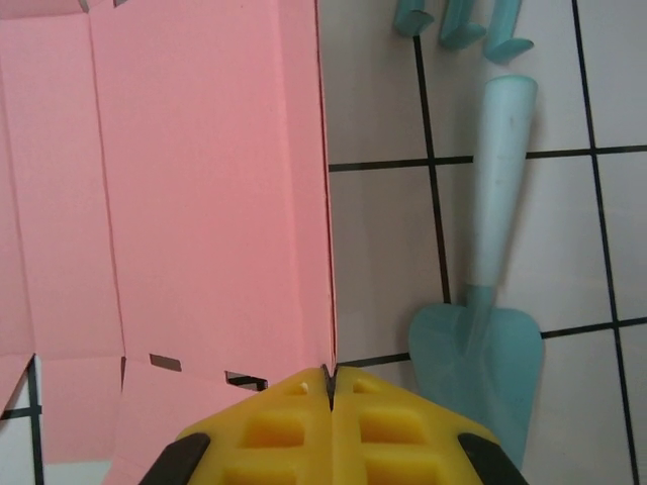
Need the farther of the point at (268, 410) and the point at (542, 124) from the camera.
the point at (542, 124)
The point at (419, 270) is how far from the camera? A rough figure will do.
approximately 208 millimeters
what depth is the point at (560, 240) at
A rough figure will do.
approximately 222 millimeters
